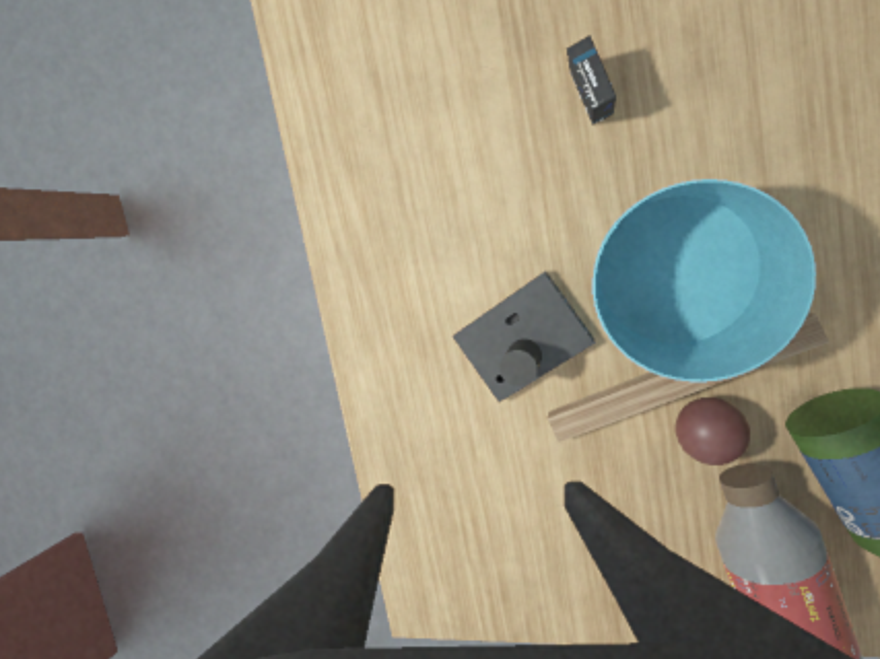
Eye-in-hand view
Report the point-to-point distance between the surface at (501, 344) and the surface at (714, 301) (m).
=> 0.139 m.
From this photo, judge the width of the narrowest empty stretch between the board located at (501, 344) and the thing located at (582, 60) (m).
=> 0.099 m.
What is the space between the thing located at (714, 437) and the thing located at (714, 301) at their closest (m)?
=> 0.032 m.
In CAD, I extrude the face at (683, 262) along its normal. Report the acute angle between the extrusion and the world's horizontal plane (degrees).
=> 90°.
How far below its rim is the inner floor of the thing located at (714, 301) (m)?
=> 0.072 m.
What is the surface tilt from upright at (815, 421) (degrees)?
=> 0°.
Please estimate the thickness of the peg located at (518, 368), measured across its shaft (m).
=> 0.024 m.
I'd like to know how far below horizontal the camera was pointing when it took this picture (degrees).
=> 70°.
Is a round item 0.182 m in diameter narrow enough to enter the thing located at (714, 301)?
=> No.
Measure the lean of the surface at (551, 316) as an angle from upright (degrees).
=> 90°.
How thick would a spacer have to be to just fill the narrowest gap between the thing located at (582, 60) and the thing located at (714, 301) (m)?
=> 0.057 m.
